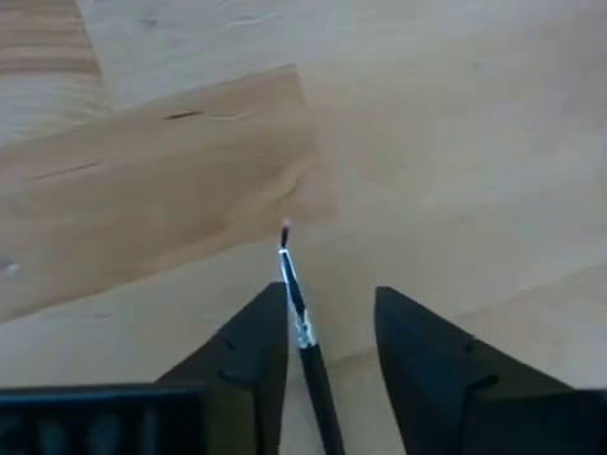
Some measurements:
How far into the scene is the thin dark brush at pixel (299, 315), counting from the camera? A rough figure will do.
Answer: 0.12m.
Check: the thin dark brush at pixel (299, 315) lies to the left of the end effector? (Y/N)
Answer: Y.
